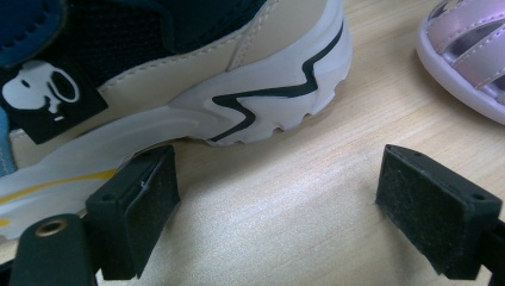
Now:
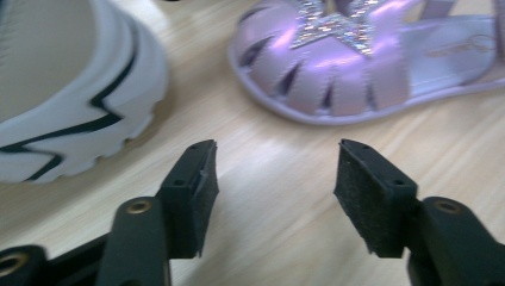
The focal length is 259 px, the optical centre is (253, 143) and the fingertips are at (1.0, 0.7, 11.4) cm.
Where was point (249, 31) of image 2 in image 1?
[456, 19]
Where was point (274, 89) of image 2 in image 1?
[491, 83]
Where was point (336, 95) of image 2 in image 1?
out of view
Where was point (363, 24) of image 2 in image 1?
out of view
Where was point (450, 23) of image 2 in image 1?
out of view
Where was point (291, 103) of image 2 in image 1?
out of view
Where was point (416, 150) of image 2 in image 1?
out of view
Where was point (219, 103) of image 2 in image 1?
[392, 94]
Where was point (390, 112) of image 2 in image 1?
out of view
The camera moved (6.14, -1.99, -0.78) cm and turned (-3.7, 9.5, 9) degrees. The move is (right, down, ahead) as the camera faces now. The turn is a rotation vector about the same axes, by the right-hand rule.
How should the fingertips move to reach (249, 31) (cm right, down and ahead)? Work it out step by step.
In image 1: (456, 19)
Lens distortion: small
With the camera's turn undone = (456, 19) rotated by (3.7, -9.5, -9) degrees = (379, -14)
Shift in x = 379 − 249 = 130 px
Pixels from centre = 379 − 253 = 126 px
Depth = (focal length × move right − pixels from centre × move ahead) ÷ shift = (259 × 6.14 − 126 × (-0.78)) ÷ 130 = (1590.26 − (-98.28)) ÷ 130 = 1688.54 ÷ 130 = 13.0 cm
Right of the camera = (x − centre x) × depth ÷ focal length = (249 − 253) × 13.0 ÷ 259 = -0.2 cm
Down from the camera = (y − centre y) × depth ÷ focal length = (31 − 143) × 13.0 ÷ 259 = -5.6 cm
From the fingertips = (right, down, depth) − fingertips = (-0.2, -5.6, 13.0) − (1.0, 0.7, 11.4) = (-1.2, -6.3, 1.6) cm
Is that point where the fingertips would close? no
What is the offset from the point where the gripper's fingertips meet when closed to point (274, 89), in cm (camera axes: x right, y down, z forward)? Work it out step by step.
In image 1: (491, 83)
Lens distortion: small
With the camera's turn undone = (491, 83) rotated by (3.7, -9.5, -9) degrees = (414, 44)
Shift in x = 414 − 274 = 140 px
Pixels from centre = 414 − 253 = 161 px
Depth = (focal length × move right − pixels from centre × move ahead) ÷ shift = (259 × 6.14 − 161 × (-0.78)) ÷ 140 = (1590.26 − (-125.58)) ÷ 140 = 1715.84 ÷ 140 = 12.3 cm
Right of the camera = (x − centre x) × depth ÷ focal length = (274 − 253) × 12.3 ÷ 259 = 1.0 cm
Down from the camera = (y − centre y) × depth ÷ focal length = (89 − 143) × 12.3 ÷ 259 = -2.6 cm
From the fingertips = (right, down, depth) − fingertips = (1.0, -2.6, 12.3) − (1.0, 0.7, 11.4) = (0.0, -3.3, 0.9) cm
Is that point where the fingertips would close? no
